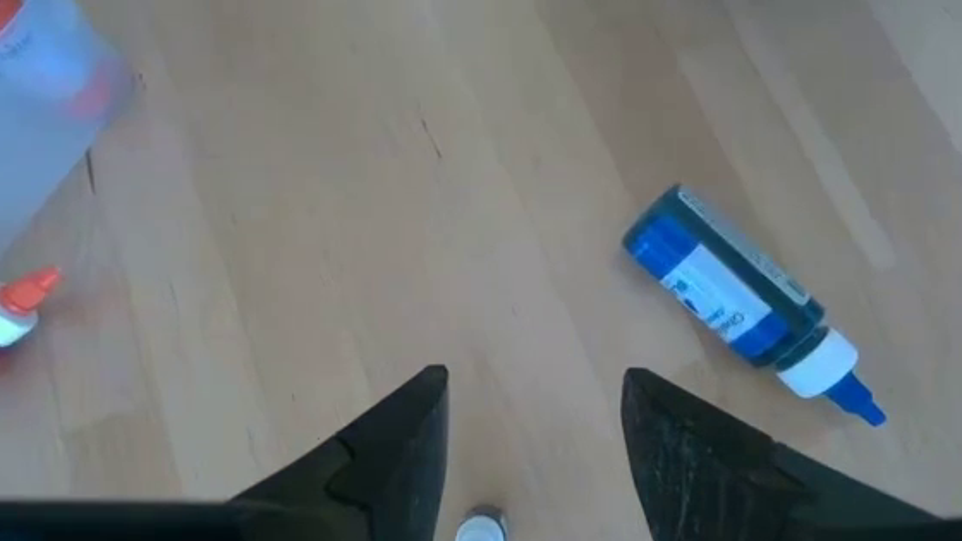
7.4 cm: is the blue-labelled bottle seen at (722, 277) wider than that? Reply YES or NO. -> NO
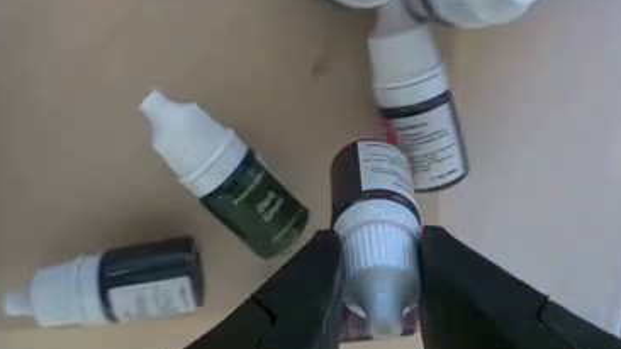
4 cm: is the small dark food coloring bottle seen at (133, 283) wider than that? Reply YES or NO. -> NO
